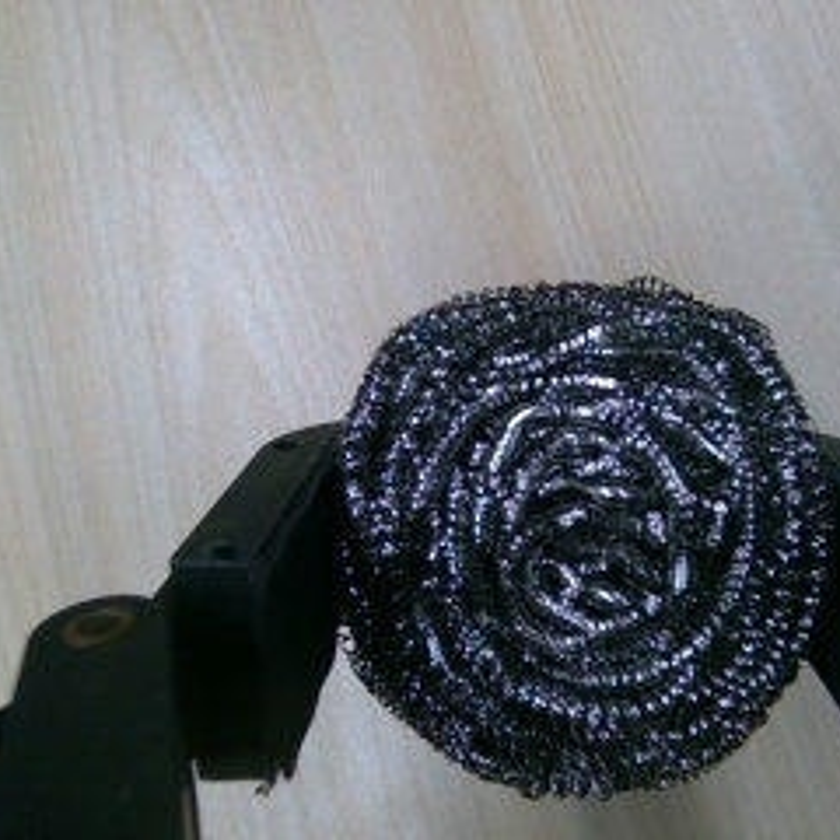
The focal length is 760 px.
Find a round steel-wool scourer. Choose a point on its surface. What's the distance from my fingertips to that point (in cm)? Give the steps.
Where the fingertips would meet: at (545, 463), depth ≈ 11.2 cm
Round steel-wool scourer: at (586, 551), depth ≈ 7.1 cm
Forward = object depth - fingertip depth = 7.1 - 11.2 = -4.1 cm
Right of the fingertips ≈ 0.1 cm
Down from the fingertips ≈ 0.6 cm
Distance = √(forward² + right² + down²) = √((-4.1)² + 0.1² + 0.6²) = 4.1 cm
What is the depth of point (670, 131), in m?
0.147
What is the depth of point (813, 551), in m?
0.074
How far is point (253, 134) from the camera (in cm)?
15.7
